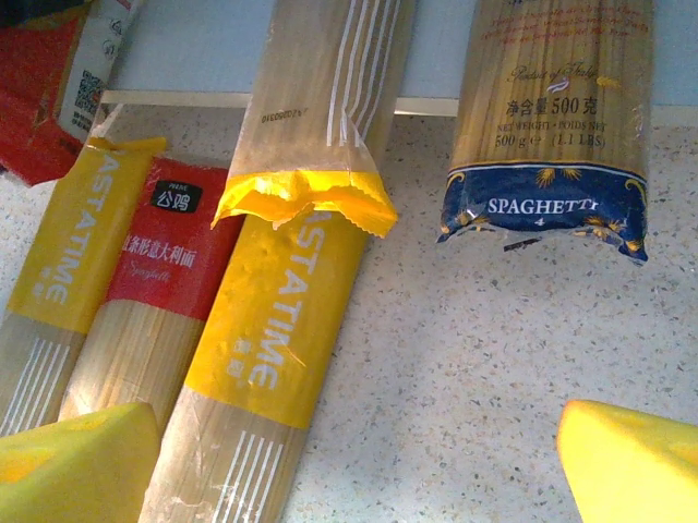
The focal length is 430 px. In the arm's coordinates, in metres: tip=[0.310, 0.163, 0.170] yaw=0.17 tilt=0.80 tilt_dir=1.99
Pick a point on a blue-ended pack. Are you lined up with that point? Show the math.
Blue-ended pack: pixel (551, 149)
Spot straight below the gripper: (425, 409)
Error right in the picture: about 0.063 m
Error up in the picture: about 0.098 m
Picture right, in the arm's axes = (cos(yaw), sin(yaw)) = (cos(0.17), sin(0.17)) = (0.986, 0.169)
Picture up, in the arm's axes = (-sin(yaw), cos(yaw)) = (-0.169, 0.986)
Move = error right * picture right + error up * picture up = 0.063 * (0.986, 0.169) + 0.098 * (-0.169, 0.986) = (0.046, 0.107) m
Goal = tip + move = (0.310, 0.163) + (0.046, 0.107) = (0.356, 0.270) m
Length of the move = sqrt(0.046^2 + 0.107^2) = 0.116 m
Lined up (within 0.02 m)? 0.116 >= 0.02, so no
